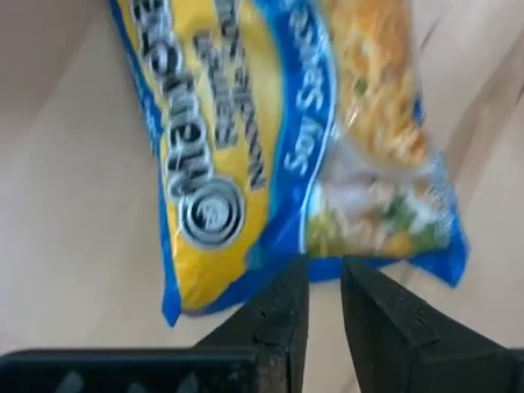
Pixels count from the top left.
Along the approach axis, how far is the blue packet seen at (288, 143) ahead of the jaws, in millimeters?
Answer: About 30 millimeters
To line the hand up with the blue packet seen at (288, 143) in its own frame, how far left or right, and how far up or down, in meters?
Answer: 0.011 meters to the left, 0.031 meters up
